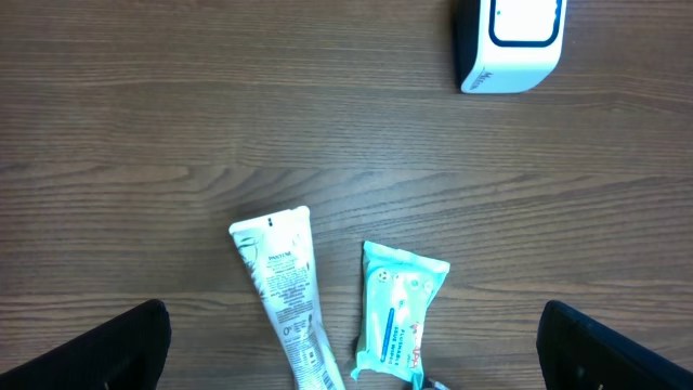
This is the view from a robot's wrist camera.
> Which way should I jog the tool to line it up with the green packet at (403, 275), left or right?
I'm going with right.
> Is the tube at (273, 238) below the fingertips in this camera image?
Nope.
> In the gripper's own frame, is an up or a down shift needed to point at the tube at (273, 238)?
It's down.
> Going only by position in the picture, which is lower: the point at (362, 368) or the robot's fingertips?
In the picture, the point at (362, 368) appears lower than the robot's fingertips.
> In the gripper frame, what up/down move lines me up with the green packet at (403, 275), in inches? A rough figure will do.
Go 6 inches down.
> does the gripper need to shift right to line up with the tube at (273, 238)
Nope.
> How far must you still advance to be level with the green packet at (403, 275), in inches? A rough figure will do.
8 inches in the pointing direction.
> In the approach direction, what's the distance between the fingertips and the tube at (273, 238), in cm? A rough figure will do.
21 centimetres from the fingertips.
